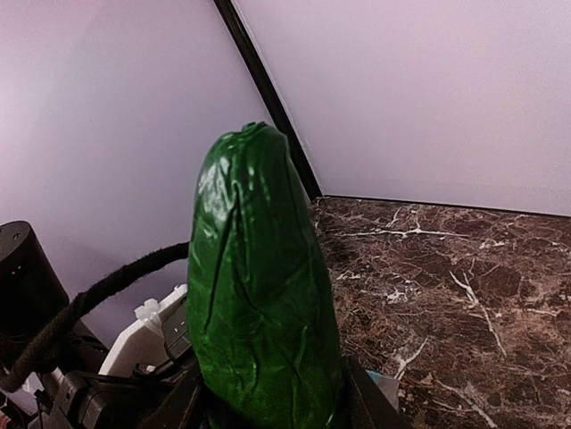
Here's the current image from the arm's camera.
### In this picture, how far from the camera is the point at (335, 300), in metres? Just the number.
0.474

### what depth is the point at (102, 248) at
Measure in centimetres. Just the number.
58.5

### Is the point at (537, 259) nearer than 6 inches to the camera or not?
no

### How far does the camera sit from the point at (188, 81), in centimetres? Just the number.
66.4

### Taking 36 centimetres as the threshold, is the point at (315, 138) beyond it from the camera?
yes

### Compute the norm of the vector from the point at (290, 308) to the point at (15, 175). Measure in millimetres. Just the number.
671

